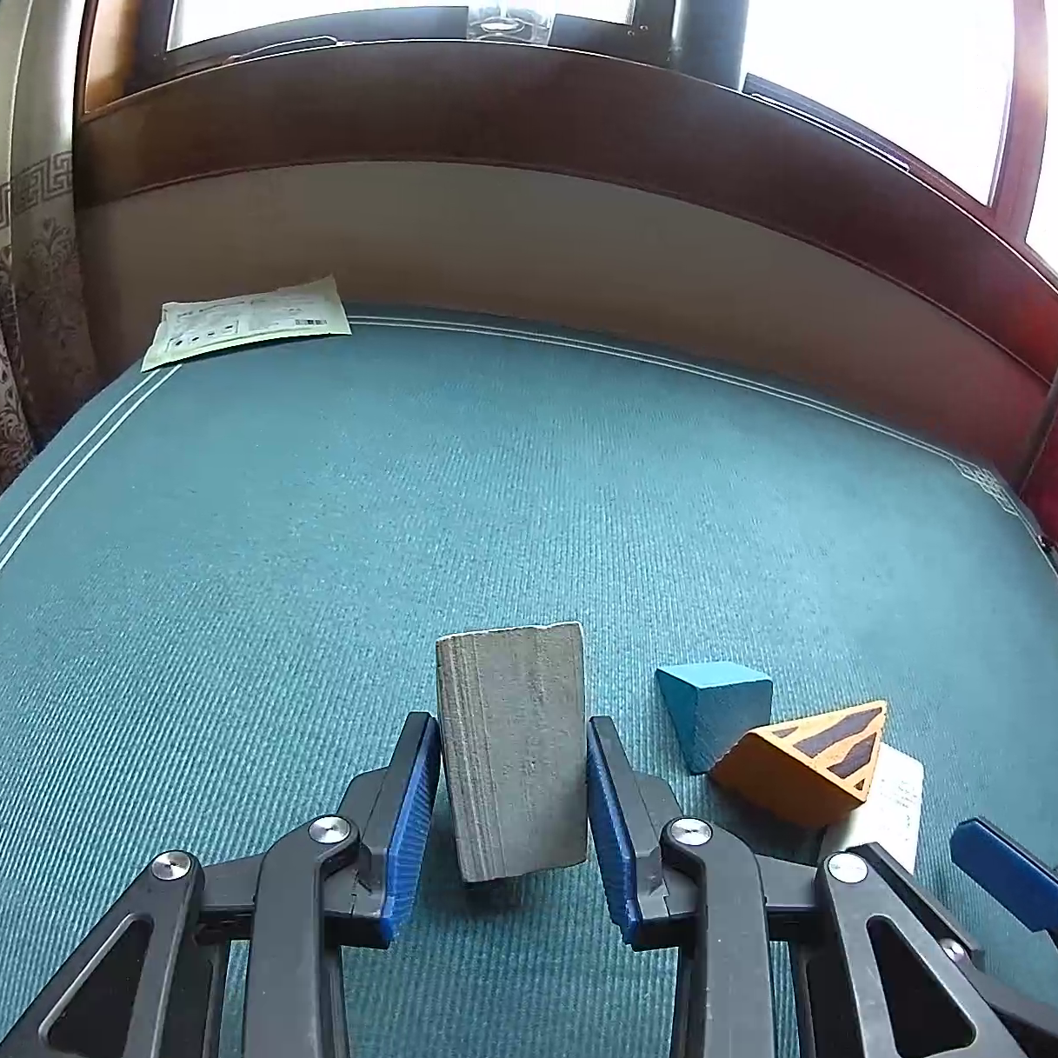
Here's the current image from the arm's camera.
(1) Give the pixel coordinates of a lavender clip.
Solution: not in the image
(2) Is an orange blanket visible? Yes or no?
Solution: no
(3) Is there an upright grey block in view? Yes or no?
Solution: yes
